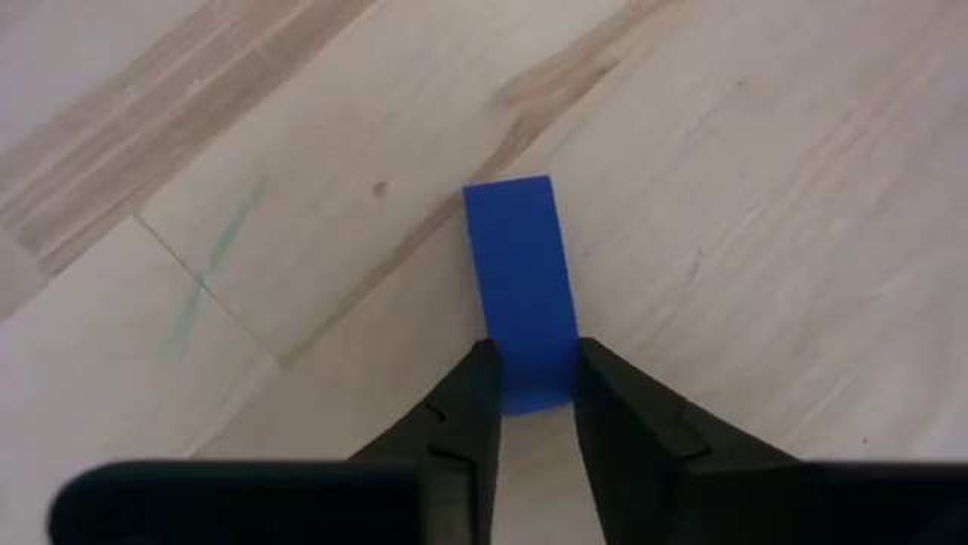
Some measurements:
The blue eraser measures 1.7 cm across.
Physically, the blue eraser is about 4.5 cm in length.
